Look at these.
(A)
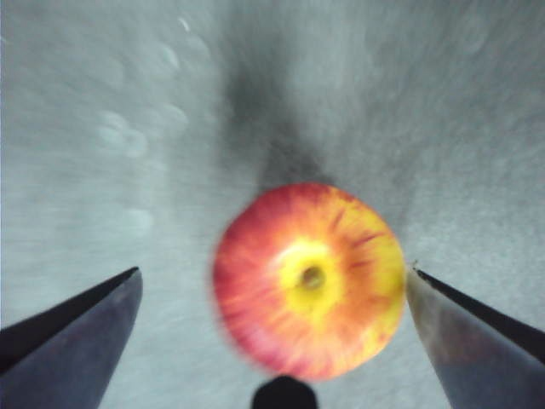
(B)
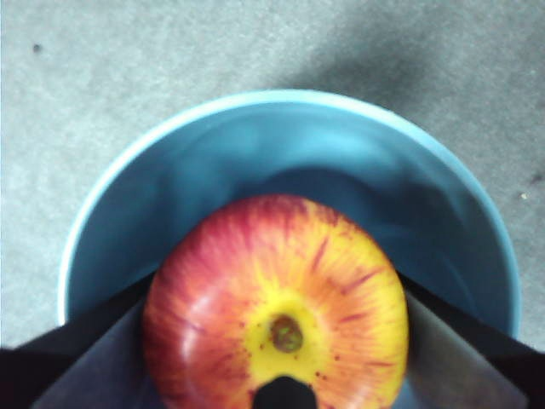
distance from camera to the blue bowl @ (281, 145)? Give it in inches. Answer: 5.2 inches
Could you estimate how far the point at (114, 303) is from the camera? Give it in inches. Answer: 3.9 inches
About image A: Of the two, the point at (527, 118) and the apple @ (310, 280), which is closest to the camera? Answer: the apple @ (310, 280)
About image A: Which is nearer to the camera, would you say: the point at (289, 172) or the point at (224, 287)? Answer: the point at (224, 287)
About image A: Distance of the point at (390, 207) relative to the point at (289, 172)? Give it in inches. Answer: 2.1 inches
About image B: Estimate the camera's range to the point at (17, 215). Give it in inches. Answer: 6.1 inches
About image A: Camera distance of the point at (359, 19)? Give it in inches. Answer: 7.2 inches
